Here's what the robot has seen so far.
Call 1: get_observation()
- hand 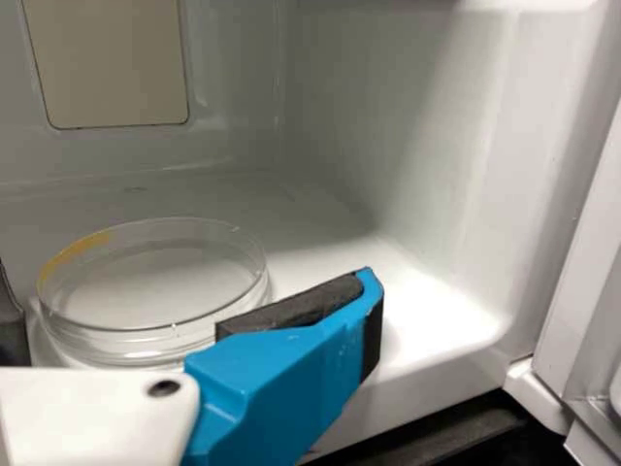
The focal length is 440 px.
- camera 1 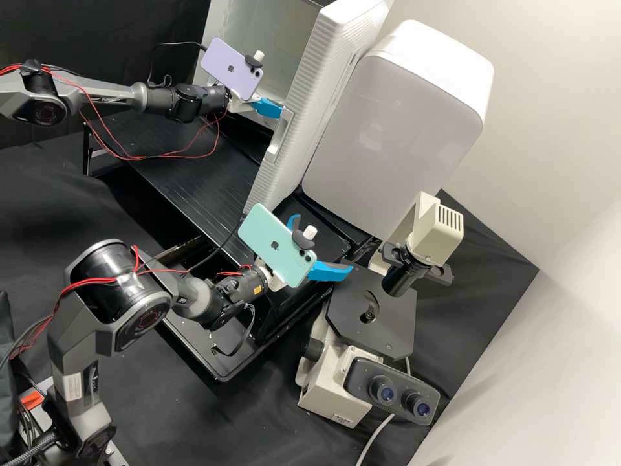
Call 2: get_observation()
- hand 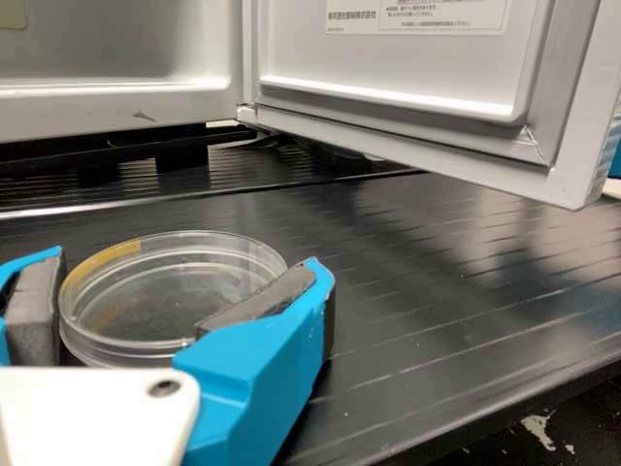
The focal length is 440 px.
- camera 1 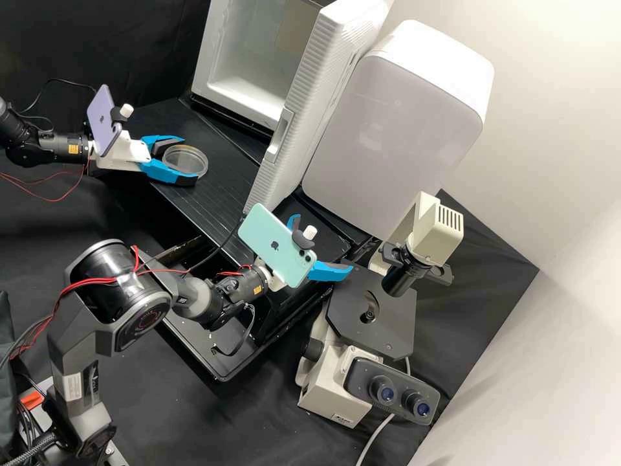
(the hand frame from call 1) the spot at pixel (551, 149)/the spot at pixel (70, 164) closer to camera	the spot at pixel (551, 149)
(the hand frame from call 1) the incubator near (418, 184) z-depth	22.9 centimeters
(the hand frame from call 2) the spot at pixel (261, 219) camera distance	30.1 centimeters
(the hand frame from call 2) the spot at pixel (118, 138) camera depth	38.1 centimeters
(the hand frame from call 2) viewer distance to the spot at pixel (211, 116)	44.9 centimeters
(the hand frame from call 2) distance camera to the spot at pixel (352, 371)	16.3 centimeters
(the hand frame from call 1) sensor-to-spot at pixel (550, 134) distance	15.1 centimeters
